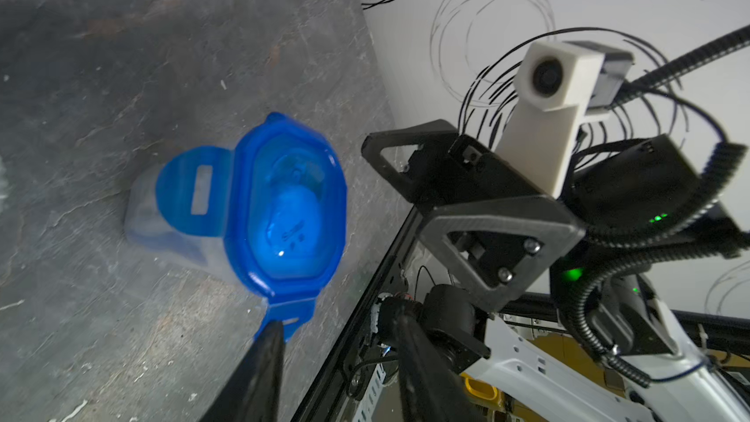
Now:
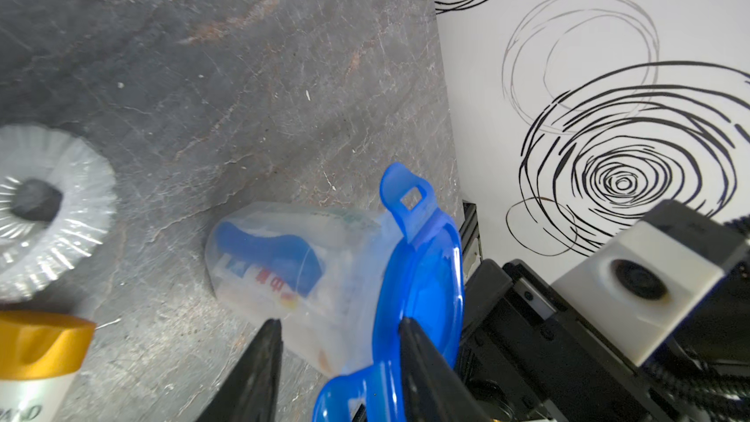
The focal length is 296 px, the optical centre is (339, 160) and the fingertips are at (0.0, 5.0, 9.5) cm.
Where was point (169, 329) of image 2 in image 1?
[81, 309]
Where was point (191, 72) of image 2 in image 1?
[87, 64]
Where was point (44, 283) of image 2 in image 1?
out of view
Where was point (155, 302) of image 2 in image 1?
[63, 284]
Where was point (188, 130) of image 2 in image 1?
[87, 119]
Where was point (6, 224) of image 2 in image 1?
out of view
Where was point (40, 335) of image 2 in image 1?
out of view
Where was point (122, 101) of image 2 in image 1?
[9, 93]
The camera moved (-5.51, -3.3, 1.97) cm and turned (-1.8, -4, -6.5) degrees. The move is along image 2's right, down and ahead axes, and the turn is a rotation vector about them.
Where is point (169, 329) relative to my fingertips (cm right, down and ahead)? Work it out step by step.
Match in image 1: (81, 309)
Lens distortion: small
Without the rotation = (81, 309) rotated by (1.8, 4, 6.5) degrees = (105, 263)
Parallax in y = 263 - 329 = -66 px
Pixels from centre = 263 - 160 = 103 px
Depth = (focal length * move down - pixels from centre * move ahead) / parallax = (296 * (-3.3) - 103 * 1.97) / (-66) = (-976.8 - 202.91) / (-66) = -1179.71 / (-66) = 17.9 cm
Right of the camera ~ -10.3 cm
Down from the camera ~ 9.6 cm
Offset = (right, down, depth) - fingertips = (-10.3, 9.6, 17.9) - (0.0, 5.0, 9.5) = (-10.3, 4.6, 8.4) cm
Between the fingers? no
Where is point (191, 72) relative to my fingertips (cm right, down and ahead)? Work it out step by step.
Match in image 1: (87, 64)
Lens distortion: small
Without the rotation = (87, 64) rotated by (1.8, 4, 6.5) degrees = (130, 33)
Parallax in x = 130 - 191 = -61 px
Pixels from centre = 130 - 339 = -209 px
Depth = (focal length * move right - pixels from centre * move ahead) / parallax = (296 * (-5.51) - (-209) * 1.97) / (-61) = (-1630.96 - (-411.73)) / (-61) = -1219.23 / (-61) = 20.0 cm
Right of the camera ~ -10.0 cm
Down from the camera ~ -5.6 cm
Offset = (right, down, depth) - fingertips = (-10.0, -5.6, 20.0) - (0.0, 5.0, 9.5) = (-10.0, -10.6, 10.5) cm
Between the fingers? no
